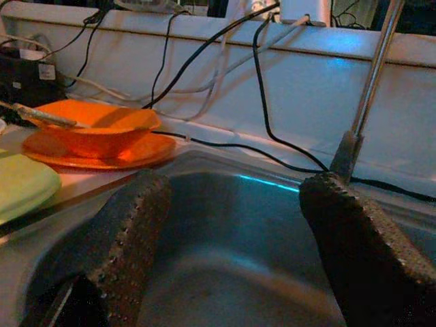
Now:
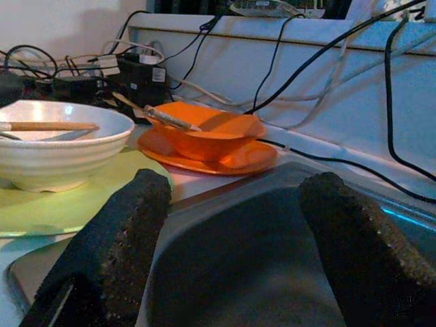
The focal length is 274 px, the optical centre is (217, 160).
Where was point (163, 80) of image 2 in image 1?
[53, 77]
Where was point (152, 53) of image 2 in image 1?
[36, 48]
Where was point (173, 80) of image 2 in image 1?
[66, 77]
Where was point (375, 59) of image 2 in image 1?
[249, 53]
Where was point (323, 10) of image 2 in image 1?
[205, 7]
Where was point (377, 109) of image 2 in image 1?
[257, 97]
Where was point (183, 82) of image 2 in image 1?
[77, 79]
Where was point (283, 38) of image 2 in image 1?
[170, 33]
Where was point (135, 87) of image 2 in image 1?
[18, 86]
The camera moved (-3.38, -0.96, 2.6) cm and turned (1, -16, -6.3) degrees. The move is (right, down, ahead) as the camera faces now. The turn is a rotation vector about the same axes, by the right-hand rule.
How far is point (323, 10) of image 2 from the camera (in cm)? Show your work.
Match in image 1: (205, 7)
Lens distortion: small
Corrected for the turn = (205, 7) rotated by (-1, 16, 6.3) degrees = (300, 12)
Parallax in x = 300 - 323 = -23 px
Pixels from centre = 300 - 217 = 83 px
Depth = (focal length * move right - pixels from centre * move ahead) / parallax = (274 * (-3.38) - 83 * 2.6) / (-23) = (-926.12 - 215.8) / (-23) = -1141.92 / (-23) = 49.6 cm
